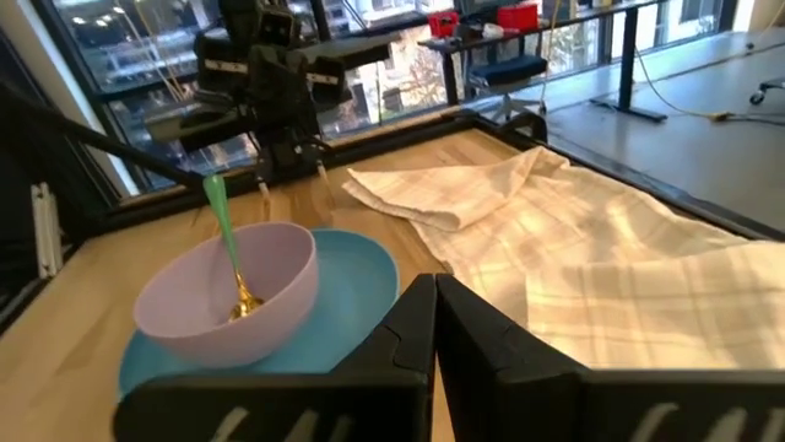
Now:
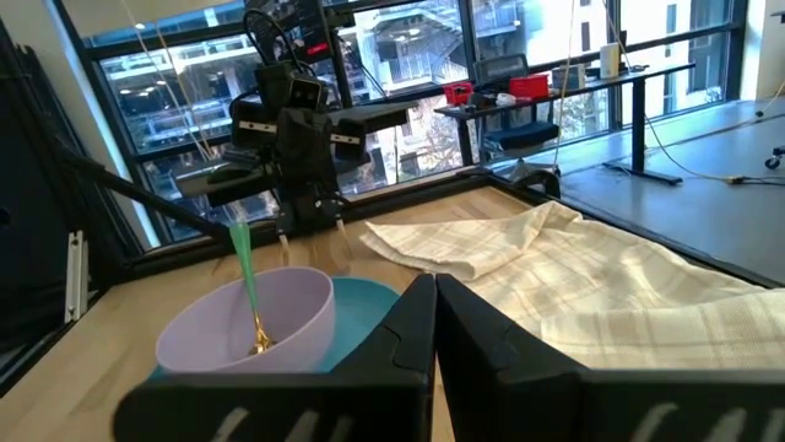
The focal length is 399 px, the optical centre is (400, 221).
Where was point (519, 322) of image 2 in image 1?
[504, 274]
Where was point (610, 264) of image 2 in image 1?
[595, 214]
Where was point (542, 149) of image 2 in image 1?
[529, 84]
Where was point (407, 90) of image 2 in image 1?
[389, 20]
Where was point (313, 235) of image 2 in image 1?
[294, 182]
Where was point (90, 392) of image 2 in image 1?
[74, 350]
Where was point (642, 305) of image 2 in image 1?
[626, 257]
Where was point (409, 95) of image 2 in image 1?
[390, 26]
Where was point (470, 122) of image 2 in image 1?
[455, 55]
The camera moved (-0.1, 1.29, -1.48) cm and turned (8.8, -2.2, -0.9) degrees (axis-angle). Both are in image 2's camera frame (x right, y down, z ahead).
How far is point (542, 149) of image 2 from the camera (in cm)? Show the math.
Match in image 1: (529, 84)
Lens distortion: small
With the camera's turn undone = (529, 84) rotated by (-8.8, 2.2, 0.9) degrees = (542, 150)
Parallax in y = 150 - 149 = 1 px, too small to triangulate
Estimated depth ≈ 336.9 cm
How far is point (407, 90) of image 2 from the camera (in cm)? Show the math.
Match in image 1: (389, 20)
Lens distortion: small
With the camera's turn undone = (389, 20) rotated by (-8.8, 2.2, 0.9) degrees = (407, 92)
Parallax in y = 92 - 90 = 2 px, too small to triangulate
Estimated depth ≈ 359.5 cm
